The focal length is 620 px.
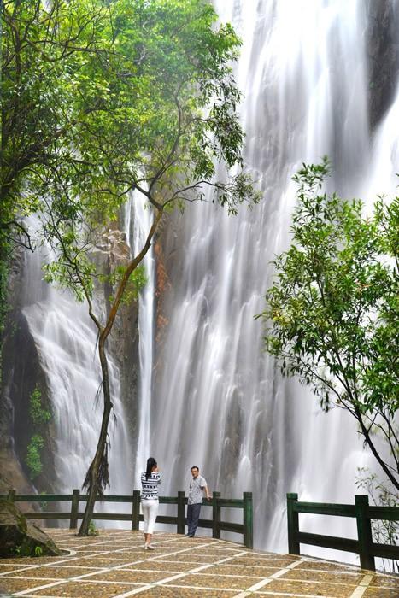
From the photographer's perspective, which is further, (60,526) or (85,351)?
(85,351)

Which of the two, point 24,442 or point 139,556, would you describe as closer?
point 139,556

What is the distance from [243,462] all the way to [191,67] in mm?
13885

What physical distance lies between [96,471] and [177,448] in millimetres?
11300

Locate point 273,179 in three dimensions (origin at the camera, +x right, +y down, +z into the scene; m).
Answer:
(3.42, -5.49, 28.52)

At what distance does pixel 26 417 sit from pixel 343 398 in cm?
1576

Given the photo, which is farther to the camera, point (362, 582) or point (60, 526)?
point (60, 526)

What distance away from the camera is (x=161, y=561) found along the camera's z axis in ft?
32.5

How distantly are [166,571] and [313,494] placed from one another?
36.9ft

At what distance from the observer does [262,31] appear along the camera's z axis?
3431cm

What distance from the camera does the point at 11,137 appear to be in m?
9.66

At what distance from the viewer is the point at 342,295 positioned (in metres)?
9.41

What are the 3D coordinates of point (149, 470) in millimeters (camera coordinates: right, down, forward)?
(-945, 3267, 11812)

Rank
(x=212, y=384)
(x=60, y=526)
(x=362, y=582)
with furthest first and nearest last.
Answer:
(x=212, y=384) → (x=60, y=526) → (x=362, y=582)

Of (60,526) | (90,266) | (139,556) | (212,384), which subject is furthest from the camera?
(212,384)

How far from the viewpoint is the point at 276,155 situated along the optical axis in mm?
29188

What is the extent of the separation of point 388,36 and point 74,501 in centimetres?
2290

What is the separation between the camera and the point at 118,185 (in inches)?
627

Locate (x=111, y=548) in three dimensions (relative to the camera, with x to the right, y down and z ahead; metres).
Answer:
(-1.68, 4.77, 11.86)

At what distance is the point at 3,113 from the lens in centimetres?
912

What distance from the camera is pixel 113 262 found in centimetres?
2797

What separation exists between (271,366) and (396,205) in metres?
15.6

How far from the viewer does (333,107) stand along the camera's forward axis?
1090 inches
